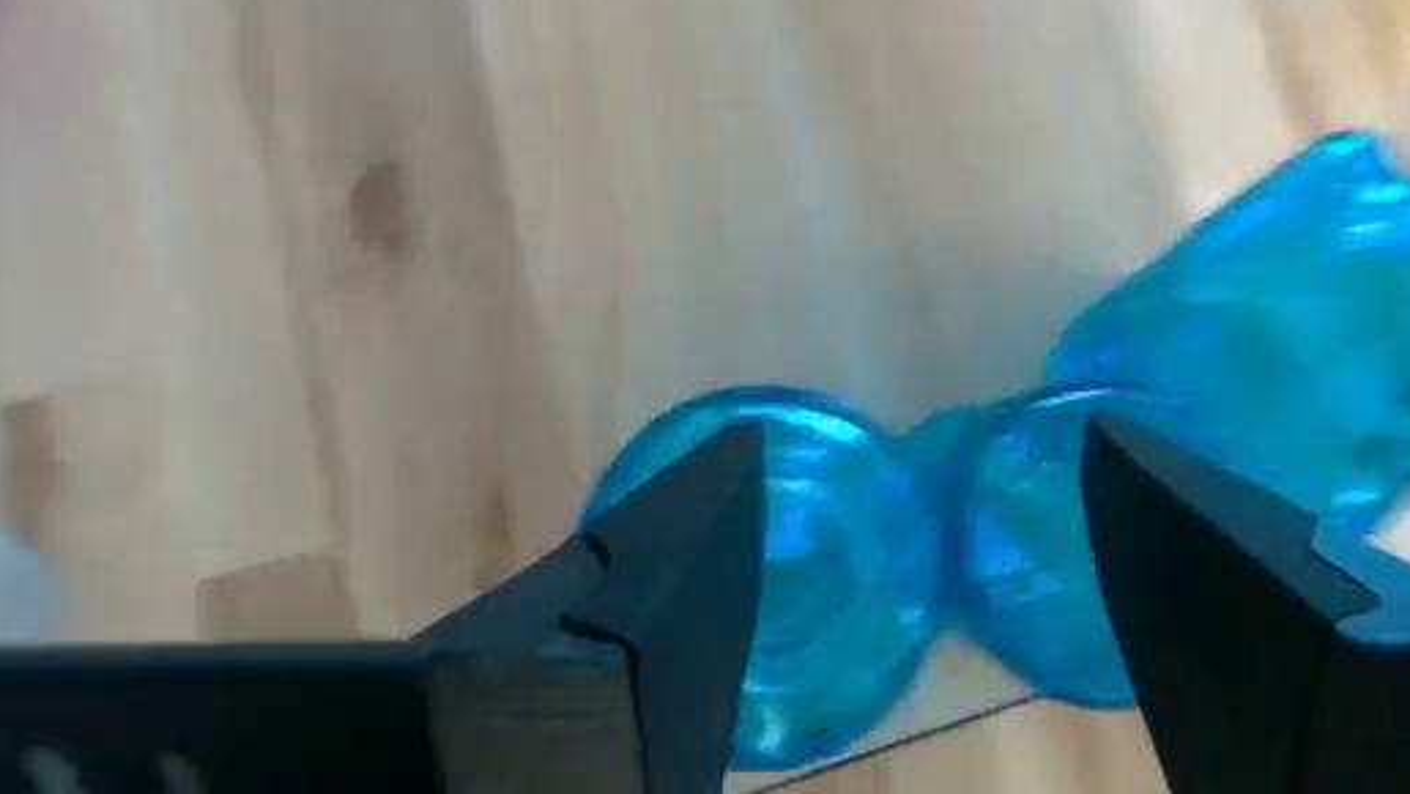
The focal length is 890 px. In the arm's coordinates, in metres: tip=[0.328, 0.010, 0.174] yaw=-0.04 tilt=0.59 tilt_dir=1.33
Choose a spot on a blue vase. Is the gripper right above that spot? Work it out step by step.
Blue vase: pixel (855, 518)
Going straight down, the gripper lands at: (858, 468)
Gap right in the image ≈ -0.001 m
Gap up in the image ≈ -0.009 m
Image right, in the arm's axes = (cos(yaw), sin(yaw)) = (cos(-0.04), sin(-0.04)) = (0.999, -0.040)
Image up, in the arm's axes = (-sin(yaw), cos(yaw)) = (0.040, 0.999)
Move = gap right · image right + gap up · image up = -0.001 · (0.999, -0.040) + (-0.009) · (0.040, 0.999) = (-0.001, -0.009) m
Goal = tip + move = (0.328, 0.010) + (-0.001, -0.009) = (0.327, 0.001) m
Length of the move = √((-0.001)² + (-0.009)²) = 0.009 m
Lined up (within 0.02 m)? 0.009 < 0.02, so yes
